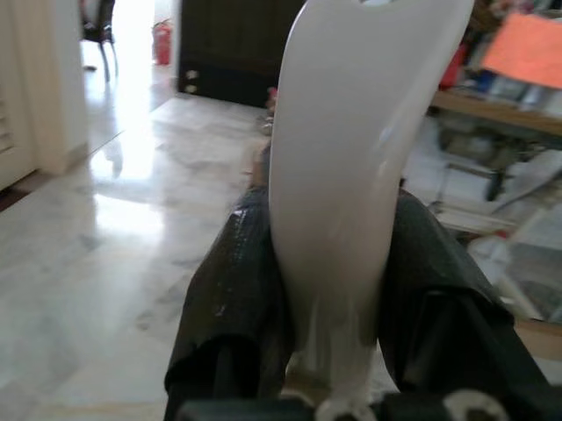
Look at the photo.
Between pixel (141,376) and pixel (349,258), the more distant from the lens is pixel (141,376).
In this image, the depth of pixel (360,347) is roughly 6.9 centimetres.
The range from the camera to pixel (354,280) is 6.2 centimetres.
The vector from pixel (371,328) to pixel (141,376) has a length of 93.4 centimetres.
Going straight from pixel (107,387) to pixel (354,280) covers 95.6 centimetres.
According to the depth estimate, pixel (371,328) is 6.8 centimetres from the camera.
